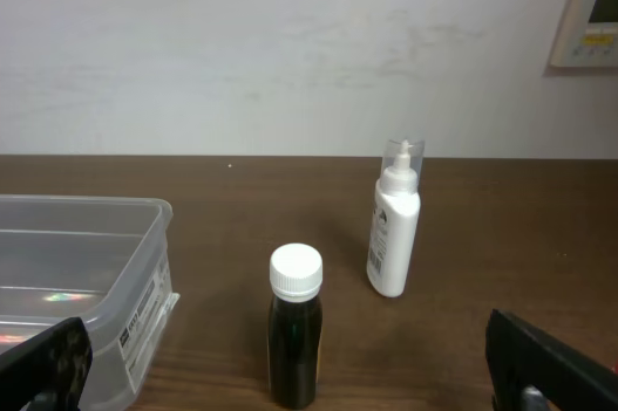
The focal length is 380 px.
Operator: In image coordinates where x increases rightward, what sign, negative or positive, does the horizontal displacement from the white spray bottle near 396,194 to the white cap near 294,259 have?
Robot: negative
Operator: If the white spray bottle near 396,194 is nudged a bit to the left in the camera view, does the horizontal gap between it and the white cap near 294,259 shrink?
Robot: yes
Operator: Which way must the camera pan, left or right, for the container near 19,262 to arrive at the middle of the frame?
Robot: left
